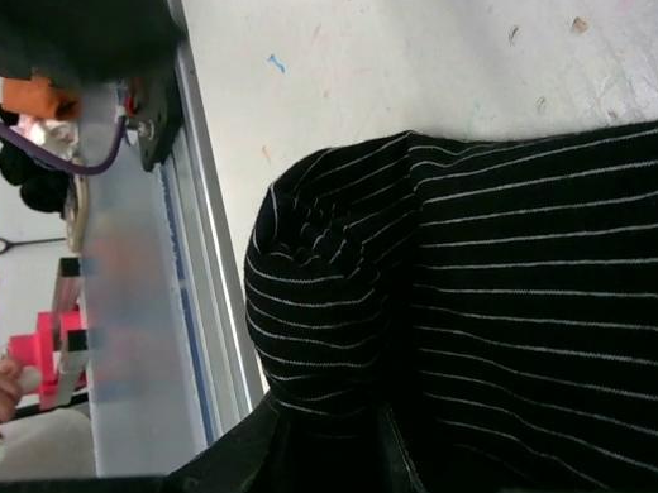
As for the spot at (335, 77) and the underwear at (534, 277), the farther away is the spot at (335, 77).
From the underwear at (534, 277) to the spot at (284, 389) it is 5 cm.
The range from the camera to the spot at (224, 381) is 26 cm.
